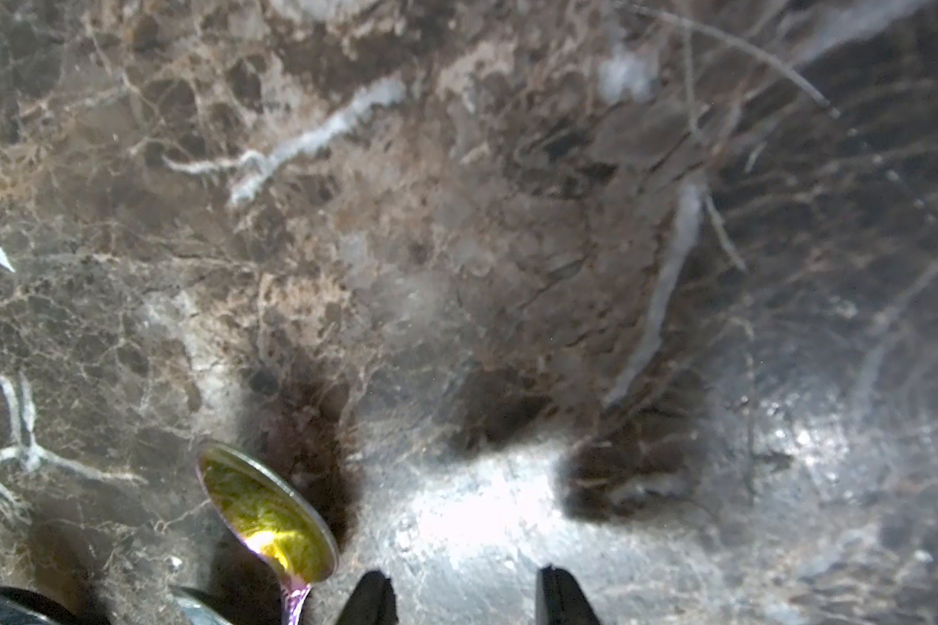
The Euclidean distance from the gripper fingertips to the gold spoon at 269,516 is 5.6cm.
